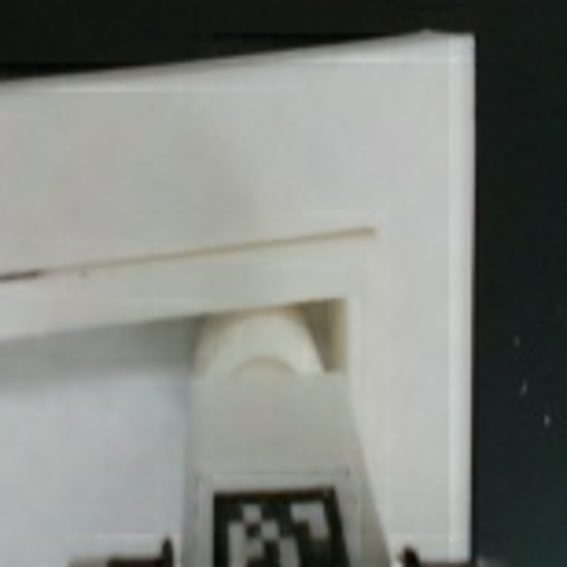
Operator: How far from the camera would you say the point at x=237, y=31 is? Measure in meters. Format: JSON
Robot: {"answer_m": 0.143}
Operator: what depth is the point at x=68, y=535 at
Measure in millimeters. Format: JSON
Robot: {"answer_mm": 153}
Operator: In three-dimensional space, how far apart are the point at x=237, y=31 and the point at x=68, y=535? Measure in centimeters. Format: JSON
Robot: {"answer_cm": 8.7}
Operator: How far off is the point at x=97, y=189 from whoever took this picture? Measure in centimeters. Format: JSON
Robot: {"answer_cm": 11.6}
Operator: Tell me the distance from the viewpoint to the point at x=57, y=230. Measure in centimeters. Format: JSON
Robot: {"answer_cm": 11.7}
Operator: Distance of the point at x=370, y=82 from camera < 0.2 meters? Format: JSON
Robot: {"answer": true}
